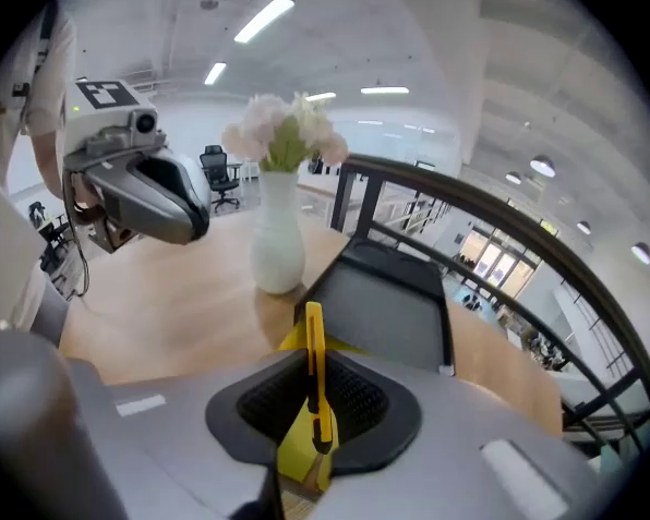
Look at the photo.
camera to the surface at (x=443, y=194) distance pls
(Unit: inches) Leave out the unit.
16.7
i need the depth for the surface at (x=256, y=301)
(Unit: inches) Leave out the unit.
10.9
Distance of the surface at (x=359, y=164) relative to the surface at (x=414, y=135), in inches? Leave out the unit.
200.0
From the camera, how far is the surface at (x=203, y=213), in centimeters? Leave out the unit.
10.0
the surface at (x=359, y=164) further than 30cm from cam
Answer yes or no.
Yes
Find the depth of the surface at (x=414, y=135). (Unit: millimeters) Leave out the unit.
3734
